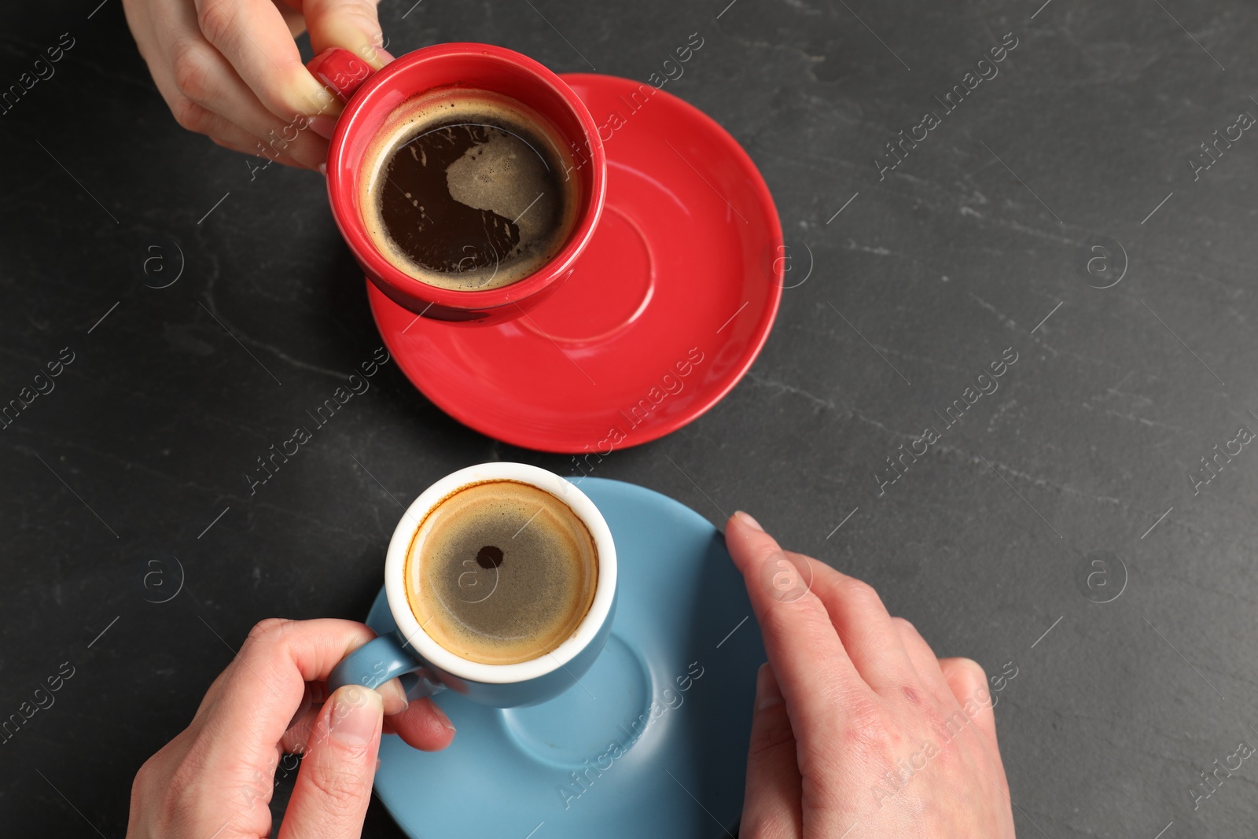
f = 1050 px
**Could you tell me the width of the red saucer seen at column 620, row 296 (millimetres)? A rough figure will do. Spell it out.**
one hundred nineteen millimetres

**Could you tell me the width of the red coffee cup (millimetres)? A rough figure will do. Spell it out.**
sixty-seven millimetres

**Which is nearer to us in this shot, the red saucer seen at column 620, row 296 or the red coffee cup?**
the red coffee cup

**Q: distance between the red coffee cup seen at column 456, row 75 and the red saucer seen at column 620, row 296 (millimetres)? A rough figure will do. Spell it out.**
eighty-nine millimetres

